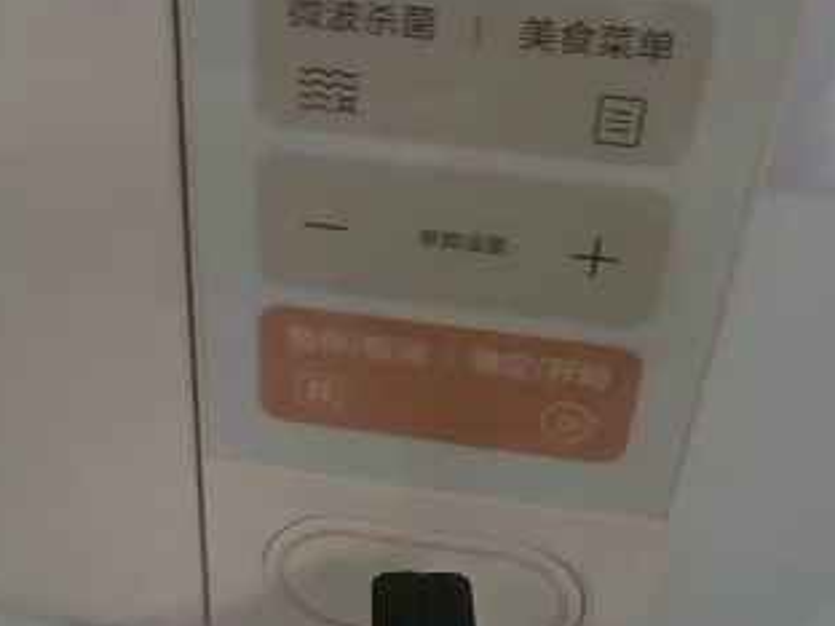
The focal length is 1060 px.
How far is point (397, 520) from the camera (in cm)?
18.1
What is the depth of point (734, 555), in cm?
25.3
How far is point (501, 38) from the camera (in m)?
0.135
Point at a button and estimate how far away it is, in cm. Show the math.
Position in the image: (472, 242)
Endpoints: (263, 215), (664, 263)
Span in the image = √((664 − 263)² + (263 − 215)²) = 404 px
Physical span ≈ 5.7 cm
Depth = focal length × physical span / span in the image = 1060 × 5.7 / 404 = 15.0 cm
